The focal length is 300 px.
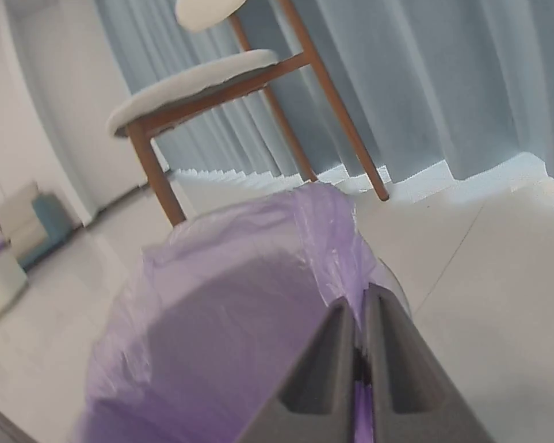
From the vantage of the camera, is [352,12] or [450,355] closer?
[450,355]

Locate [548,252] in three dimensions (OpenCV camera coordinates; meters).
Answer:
(0.352, 0.064, 0.298)

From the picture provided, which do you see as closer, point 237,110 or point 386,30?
point 386,30

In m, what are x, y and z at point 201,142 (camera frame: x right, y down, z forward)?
(-0.481, -0.469, 1.848)

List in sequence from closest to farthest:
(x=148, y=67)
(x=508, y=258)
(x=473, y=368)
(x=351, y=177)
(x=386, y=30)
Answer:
(x=473, y=368)
(x=508, y=258)
(x=386, y=30)
(x=351, y=177)
(x=148, y=67)

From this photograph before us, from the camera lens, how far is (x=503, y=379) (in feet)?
0.81

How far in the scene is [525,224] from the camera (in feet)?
1.16

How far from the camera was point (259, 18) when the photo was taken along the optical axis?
73.6 cm

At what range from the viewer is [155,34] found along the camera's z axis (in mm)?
1503

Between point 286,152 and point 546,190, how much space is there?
32.09 inches

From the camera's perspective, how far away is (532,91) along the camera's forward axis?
0.32 m

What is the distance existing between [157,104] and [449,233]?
537 mm

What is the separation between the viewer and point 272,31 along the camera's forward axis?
744 mm

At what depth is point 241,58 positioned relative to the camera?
0.52 m

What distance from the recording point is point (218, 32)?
0.91 m

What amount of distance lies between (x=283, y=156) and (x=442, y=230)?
700 millimetres

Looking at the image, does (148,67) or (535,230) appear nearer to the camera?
(535,230)

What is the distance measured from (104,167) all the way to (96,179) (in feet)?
0.63

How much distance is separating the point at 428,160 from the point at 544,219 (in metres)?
0.30

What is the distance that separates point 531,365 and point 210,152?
181.8 centimetres

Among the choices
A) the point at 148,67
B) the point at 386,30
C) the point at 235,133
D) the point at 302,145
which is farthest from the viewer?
the point at 148,67

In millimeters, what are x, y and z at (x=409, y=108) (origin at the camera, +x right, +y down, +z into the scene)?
(271, -231, 546)

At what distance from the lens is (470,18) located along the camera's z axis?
0.35 meters
